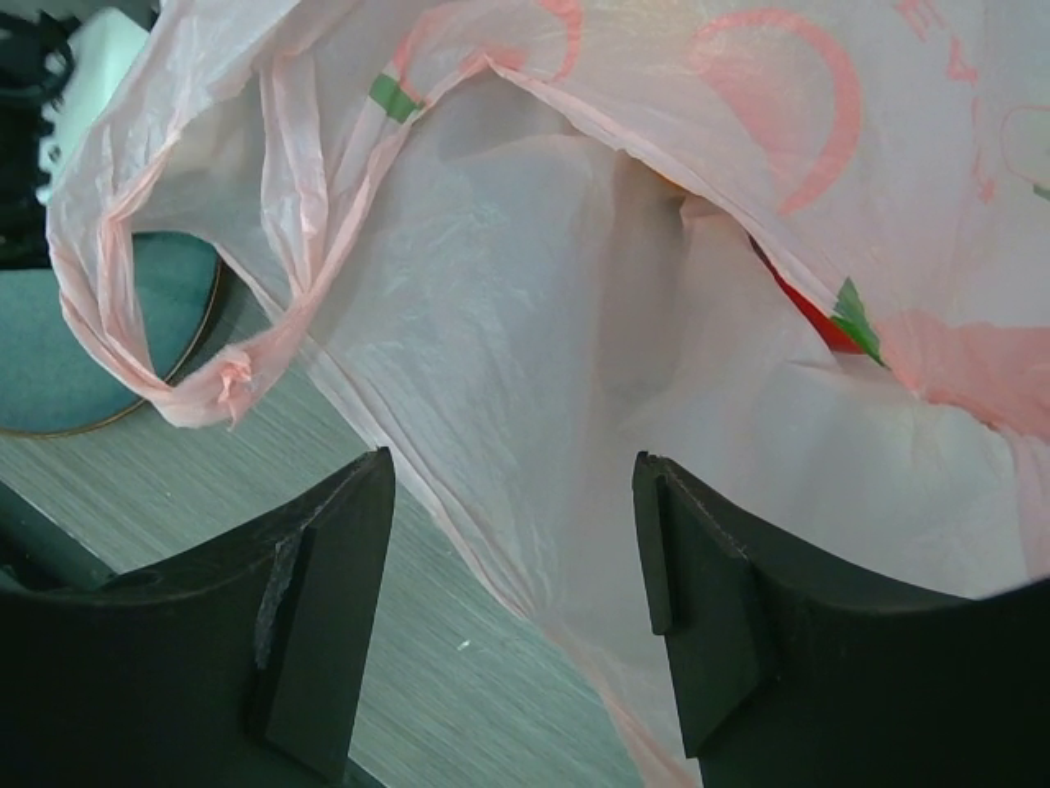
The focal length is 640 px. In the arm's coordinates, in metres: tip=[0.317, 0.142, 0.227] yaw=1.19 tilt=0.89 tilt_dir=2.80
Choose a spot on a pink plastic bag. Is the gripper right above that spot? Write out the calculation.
Pink plastic bag: pixel (542, 263)
Spot straight below the gripper: (526, 453)
Gap right in the image ≈ 0.005 m
Gap up in the image ≈ 0.063 m
Image right, in the arm's axes = (cos(yaw), sin(yaw)) = (cos(1.19), sin(1.19)) = (0.372, 0.928)
Image up, in the arm's axes = (-sin(yaw), cos(yaw)) = (-0.928, 0.372)
Move = gap right × image right + gap up × image up = 0.005 × (0.372, 0.928) + 0.063 × (-0.928, 0.372) = (-0.057, 0.028) m
Target = tip + move = (0.317, 0.142) + (-0.057, 0.028) = (0.260, 0.170) m
Distance to move = √((-0.057)² + 0.028²) = 0.064 m
Lined up (within 0.02 m)? 0.064 ≥ 0.02, so no
